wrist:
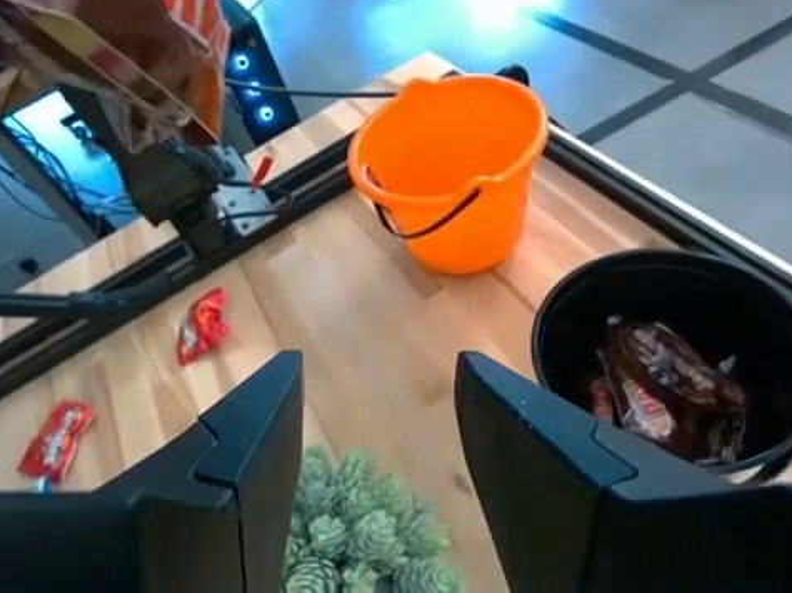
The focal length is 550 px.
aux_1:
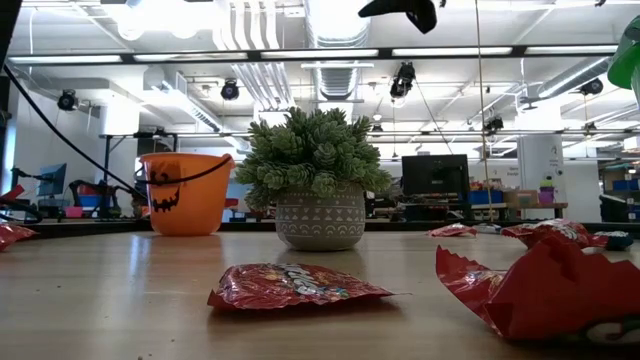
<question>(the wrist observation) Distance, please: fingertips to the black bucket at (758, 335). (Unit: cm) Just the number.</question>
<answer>32.4</answer>
